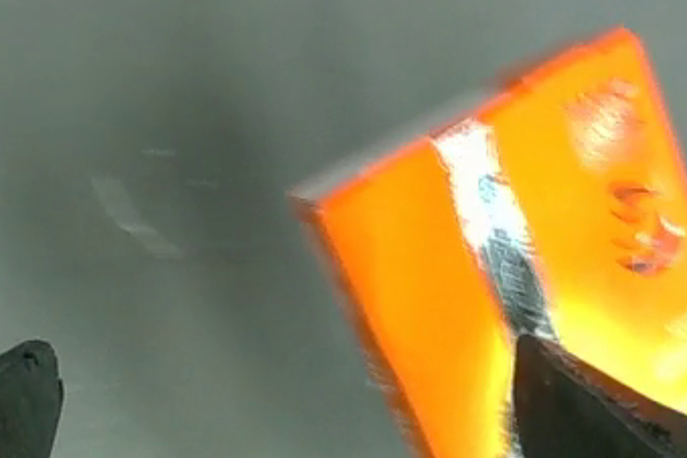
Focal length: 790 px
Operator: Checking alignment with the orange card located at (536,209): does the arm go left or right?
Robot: Right, that's it.
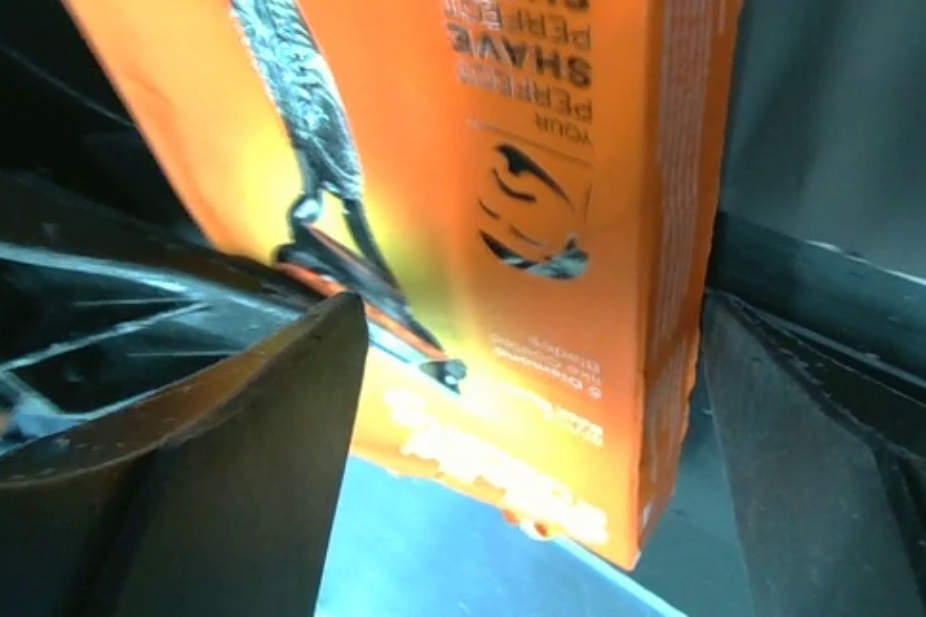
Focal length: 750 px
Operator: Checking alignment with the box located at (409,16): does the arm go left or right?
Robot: Left, that's it.
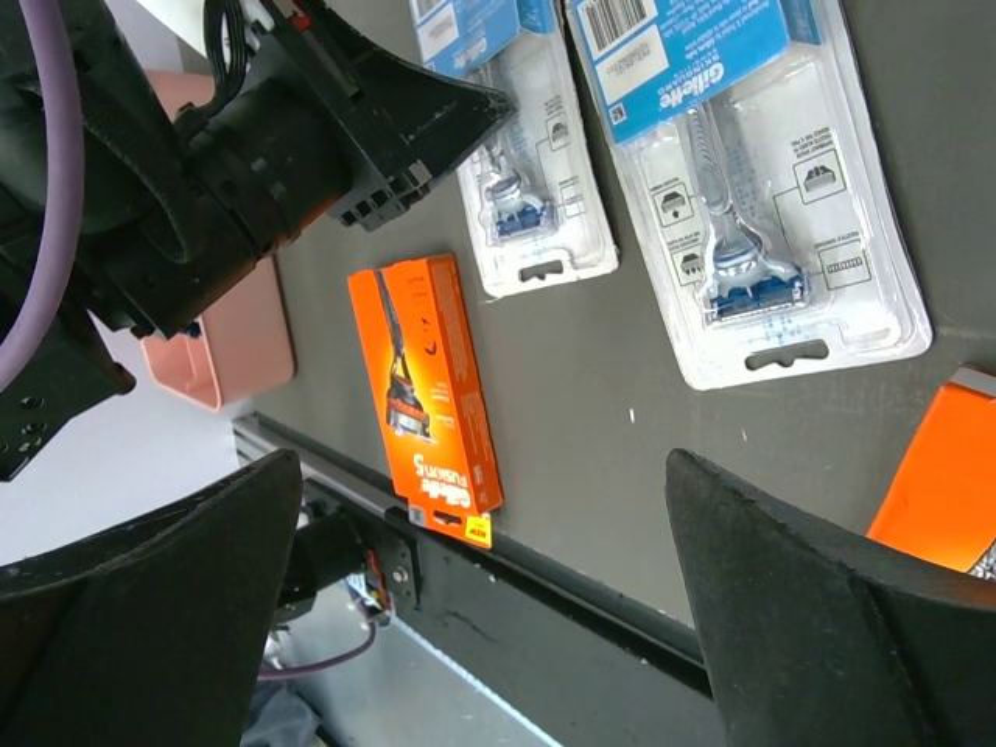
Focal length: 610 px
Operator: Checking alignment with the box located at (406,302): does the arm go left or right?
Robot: Left, that's it.
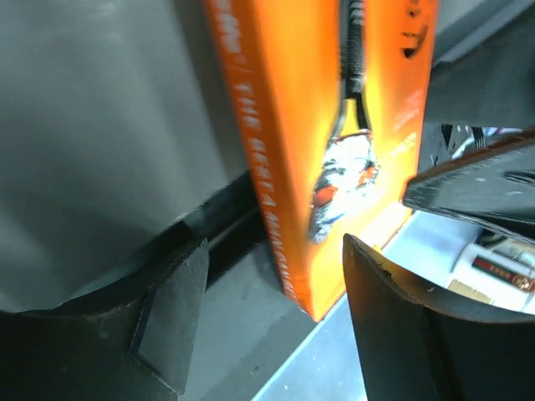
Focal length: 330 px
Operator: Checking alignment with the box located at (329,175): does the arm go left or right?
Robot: Right, that's it.
